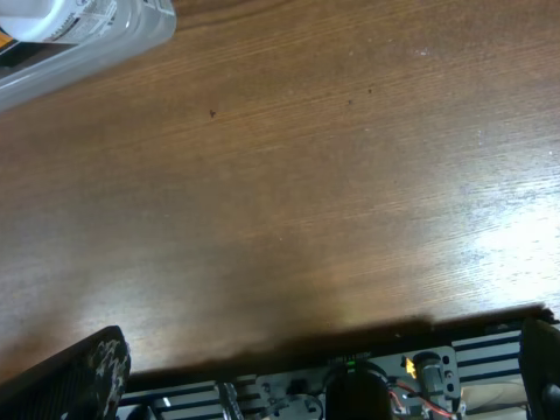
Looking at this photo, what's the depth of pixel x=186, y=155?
Approximately 34.1cm
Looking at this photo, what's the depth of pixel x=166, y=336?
Approximately 41.8cm
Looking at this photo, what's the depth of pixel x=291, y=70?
Approximately 30.4cm
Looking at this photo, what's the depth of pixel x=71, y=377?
Approximately 7.0cm
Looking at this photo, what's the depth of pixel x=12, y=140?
Approximately 35.8cm
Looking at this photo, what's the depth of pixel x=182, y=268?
Approximately 38.4cm
